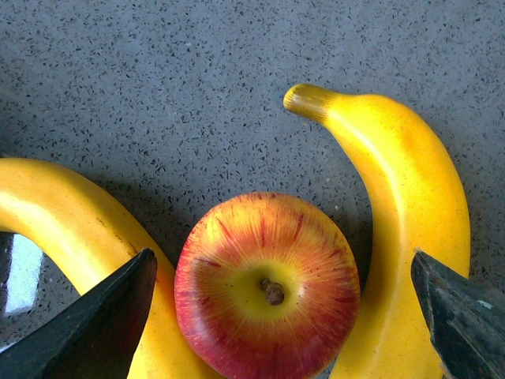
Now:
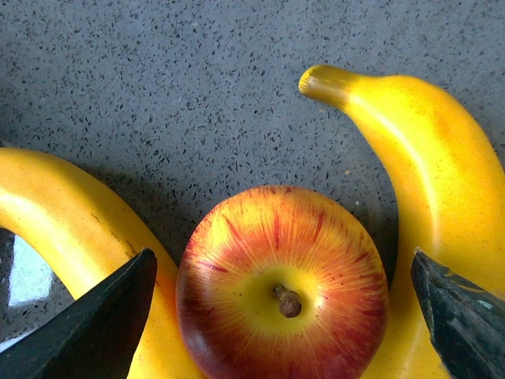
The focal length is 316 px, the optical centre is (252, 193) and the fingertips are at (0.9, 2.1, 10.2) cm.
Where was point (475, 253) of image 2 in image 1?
[435, 250]
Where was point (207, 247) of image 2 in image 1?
[203, 245]
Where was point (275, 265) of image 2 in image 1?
[262, 260]
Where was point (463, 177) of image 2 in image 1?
[425, 184]
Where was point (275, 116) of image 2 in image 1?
[262, 129]
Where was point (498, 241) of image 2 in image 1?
[454, 239]
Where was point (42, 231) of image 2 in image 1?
[51, 234]
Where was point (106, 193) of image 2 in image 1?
[108, 199]
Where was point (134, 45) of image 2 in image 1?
[132, 63]
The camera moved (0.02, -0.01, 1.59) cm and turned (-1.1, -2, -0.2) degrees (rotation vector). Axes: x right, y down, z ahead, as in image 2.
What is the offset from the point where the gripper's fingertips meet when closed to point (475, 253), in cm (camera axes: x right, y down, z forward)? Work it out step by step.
Match in image 1: (435, 250)
Lens distortion: small
Corrected for the turn = (435, 250) rotated by (1.1, 2, 0.2) degrees = (449, 246)
Shift in x = 449 − 475 = -26 px
Pixels from centre = 449 − 252 = 197 px
Depth = (focal length × move right − pixels from centre × move ahead) ÷ shift = (316 × 0.02 − 197 × 1.59) ÷ (-26) = (6.32 − 313.23) ÷ (-26) = -306.91 ÷ (-26) = 11.8 cm
Right of the camera ≈ 8.5 cm
Down from the camera ≈ 2.3 cm
Offset = (right, down, depth) − fingertips = (8.5, 2.3, 11.8) − (0.9, 2.1, 10.2) = (7.6, 0.2, 1.6) cm
Is that point where the fingertips would close? no
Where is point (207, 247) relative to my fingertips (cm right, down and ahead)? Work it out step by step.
Match in image 1: (203, 245)
Lens distortion: small
Corrected for the turn = (203, 245) rotated by (1.1, 2, 0.2) degrees = (214, 238)
Shift in y = 238 − 247 = -9 px, too small to triangulate
Estimated depth ≈ 9.5 cm
Right of the camera = (x − centre x) × depth ÷ focal length = (207 − 252) × 9.5 ÷ 316 = -1.4 cm
Down from the camera = (y − centre y) × depth ÷ focal length = (247 − 193) × 9.5 ÷ 316 = 1.6 cm
Offset = (right, down, depth) − fingertips = (-1.4, 1.6, 9.5) − (0.9, 2.1, 10.2) = (-2.3, -0.5, -0.7) cm
Is that point where the fingertips would close? maybe
